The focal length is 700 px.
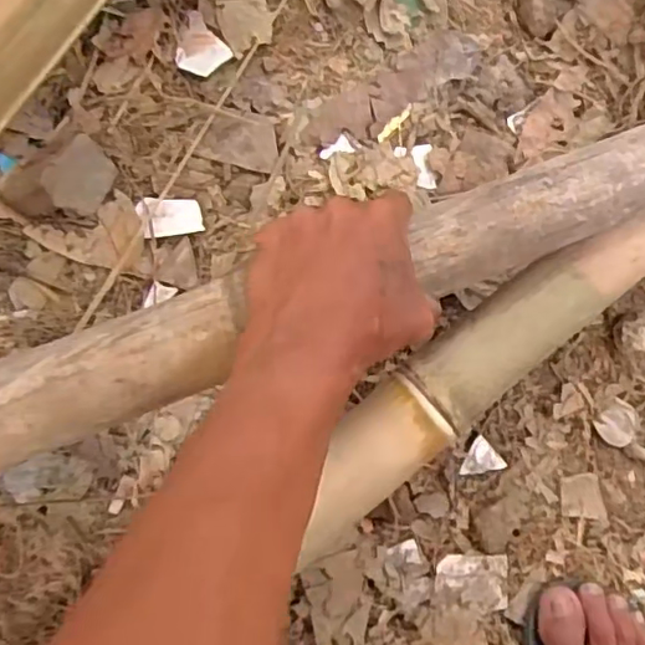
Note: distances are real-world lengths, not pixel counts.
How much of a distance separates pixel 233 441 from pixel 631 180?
0.312 meters

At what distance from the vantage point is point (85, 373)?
403mm

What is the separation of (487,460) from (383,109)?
0.292 metres

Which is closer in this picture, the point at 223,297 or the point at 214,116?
the point at 223,297

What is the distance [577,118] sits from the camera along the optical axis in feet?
1.810

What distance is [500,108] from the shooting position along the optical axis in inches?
21.94

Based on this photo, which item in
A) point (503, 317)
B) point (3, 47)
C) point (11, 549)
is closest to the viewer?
point (3, 47)

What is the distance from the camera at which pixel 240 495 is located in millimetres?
280

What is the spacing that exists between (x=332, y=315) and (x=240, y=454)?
0.099 metres

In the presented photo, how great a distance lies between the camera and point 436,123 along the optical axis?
0.553m

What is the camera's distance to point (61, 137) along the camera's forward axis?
0.534m

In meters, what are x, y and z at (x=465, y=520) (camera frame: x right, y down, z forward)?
(0.111, 0.150, 0.548)

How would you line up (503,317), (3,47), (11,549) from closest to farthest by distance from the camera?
(3,47) < (503,317) < (11,549)

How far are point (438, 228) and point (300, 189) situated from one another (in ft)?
0.518

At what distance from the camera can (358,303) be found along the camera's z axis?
0.375 m

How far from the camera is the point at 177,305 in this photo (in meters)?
0.421

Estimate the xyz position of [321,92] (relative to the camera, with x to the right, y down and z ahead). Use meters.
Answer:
(-0.001, -0.189, 0.555)

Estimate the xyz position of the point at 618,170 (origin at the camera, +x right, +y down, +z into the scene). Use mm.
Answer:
(196, -100, 440)

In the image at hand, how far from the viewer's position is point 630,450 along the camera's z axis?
22.36 inches

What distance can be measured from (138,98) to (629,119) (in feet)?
1.318

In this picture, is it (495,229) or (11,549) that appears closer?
(495,229)

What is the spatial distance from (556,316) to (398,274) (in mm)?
133
